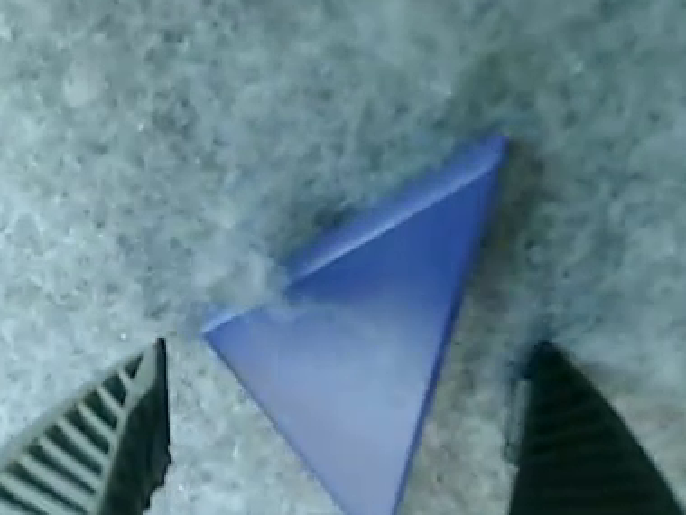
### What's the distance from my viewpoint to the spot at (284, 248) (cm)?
13.5 centimetres

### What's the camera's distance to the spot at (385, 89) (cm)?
12.5 centimetres

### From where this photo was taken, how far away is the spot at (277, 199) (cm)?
13.3 centimetres

